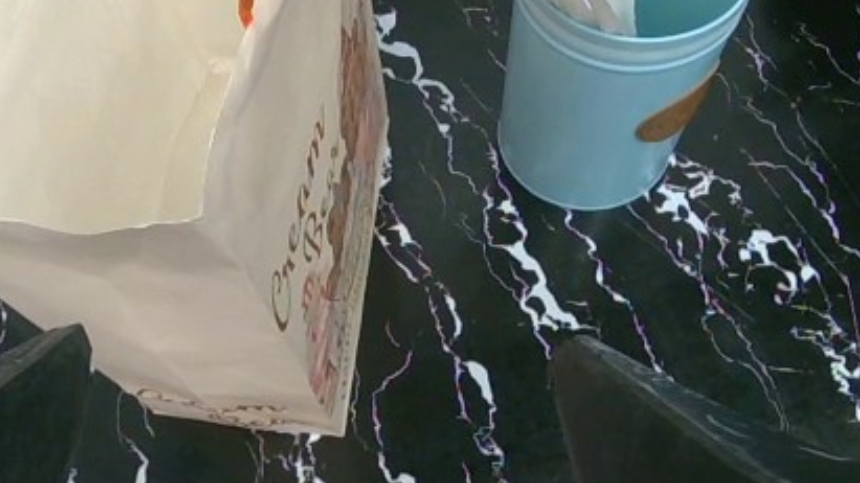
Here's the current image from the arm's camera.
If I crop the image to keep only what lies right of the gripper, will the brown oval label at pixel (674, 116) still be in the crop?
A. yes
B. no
A. yes
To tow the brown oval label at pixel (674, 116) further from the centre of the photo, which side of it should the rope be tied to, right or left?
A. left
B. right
B. right
